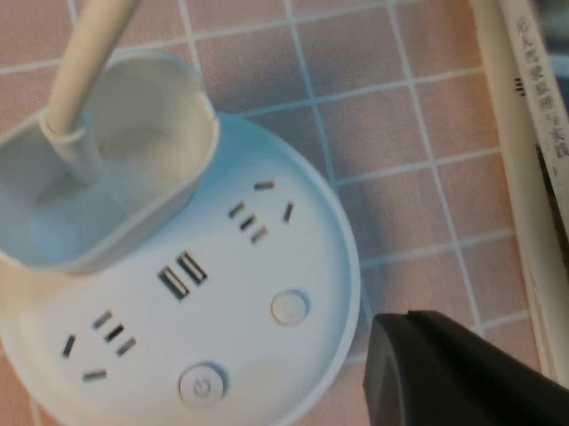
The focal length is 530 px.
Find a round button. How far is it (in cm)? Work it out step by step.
Location: (201, 382)
Edge pixels: (179, 386), (224, 386)
Size in pixels = 224 - 179 = 45 px
True size: about 1.5 cm
Depth = focal length * true size / size in pixels = 530 * 1.5 / 45 = 17.7 cm
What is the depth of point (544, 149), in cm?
20.2
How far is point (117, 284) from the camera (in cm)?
18.1
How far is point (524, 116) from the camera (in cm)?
22.0
